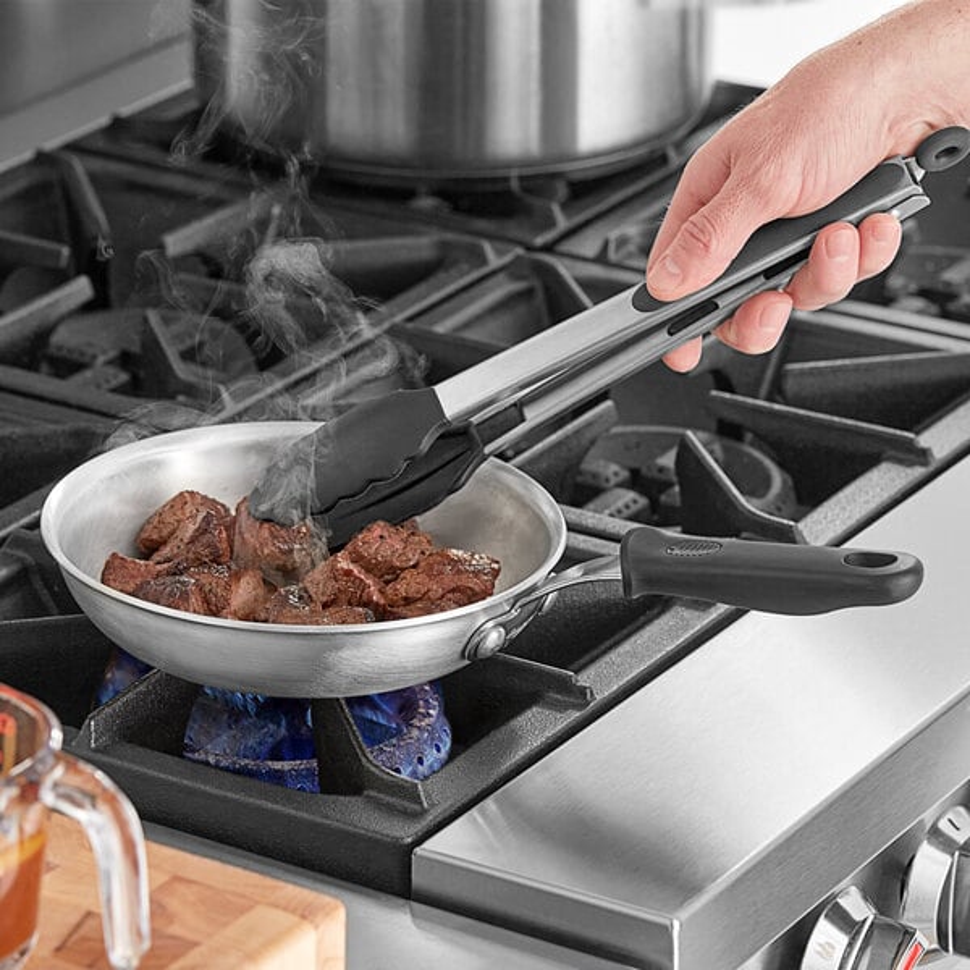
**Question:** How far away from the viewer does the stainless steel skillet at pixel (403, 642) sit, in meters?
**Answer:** 1.315 meters

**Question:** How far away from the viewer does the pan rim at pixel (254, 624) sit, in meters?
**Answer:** 1.305 meters

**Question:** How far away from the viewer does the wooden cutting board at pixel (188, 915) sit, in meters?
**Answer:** 1.186 meters

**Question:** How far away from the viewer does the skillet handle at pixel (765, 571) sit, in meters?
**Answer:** 1.311 meters

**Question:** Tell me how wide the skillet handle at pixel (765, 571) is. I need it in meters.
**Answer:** 0.024 meters

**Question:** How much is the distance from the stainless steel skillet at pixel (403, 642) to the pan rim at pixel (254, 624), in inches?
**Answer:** 2.2 inches

